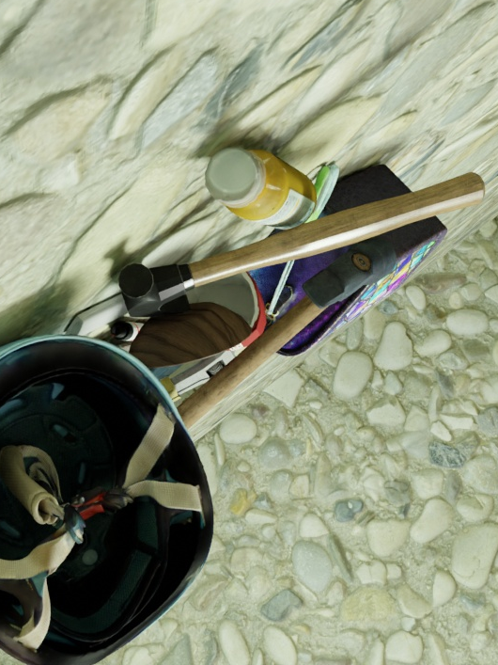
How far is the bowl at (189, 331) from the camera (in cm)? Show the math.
Endpoints: (132, 354), (242, 316)
Physical size ~ 10.8 cm
Apparent size = sqrt((242 - 132)**2 + (354 - 316)**2) = 116 px
Focal length ~ 860 px
Distance from the camera = focal length * physical size / apparent size = 860 * 10.8 / 116 = 80.1 cm
